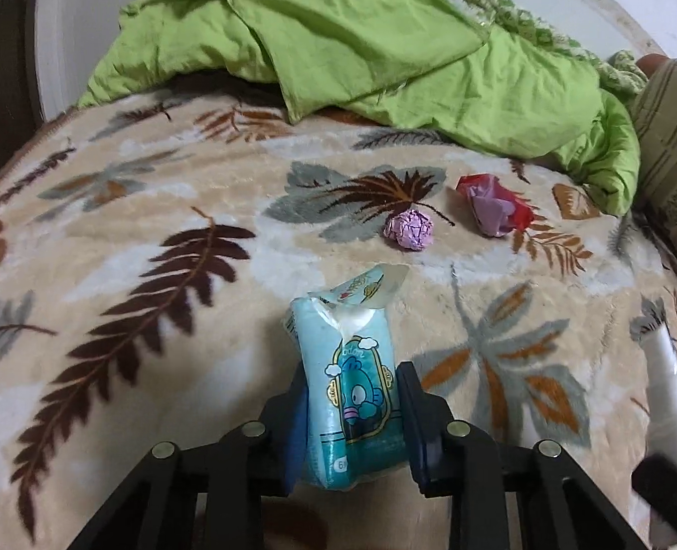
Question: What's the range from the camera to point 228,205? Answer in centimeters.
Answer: The depth is 21.2 cm.

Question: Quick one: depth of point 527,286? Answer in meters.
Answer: The depth is 0.207 m.

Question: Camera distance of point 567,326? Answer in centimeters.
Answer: Roughly 18.5 cm.

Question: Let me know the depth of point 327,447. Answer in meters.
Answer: About 0.087 m from the camera.

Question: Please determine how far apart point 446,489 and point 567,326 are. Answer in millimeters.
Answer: Looks like 194 mm.

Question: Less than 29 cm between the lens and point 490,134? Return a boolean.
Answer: False

